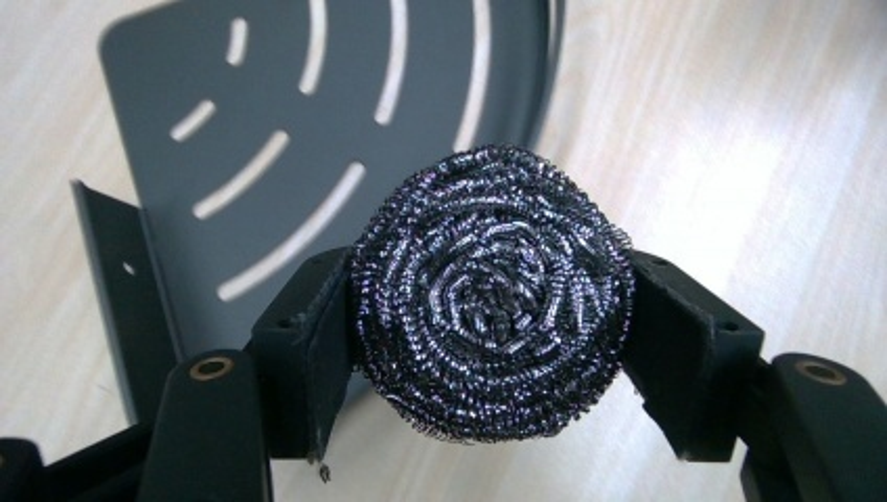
### Before I do anything, I need to know how wide the round steel-wool scourer is. In inches, please. Return JSON.
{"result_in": 1.8}

### What is the depth value of the round steel-wool scourer in inches? Return JSON.
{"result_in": 2.7}

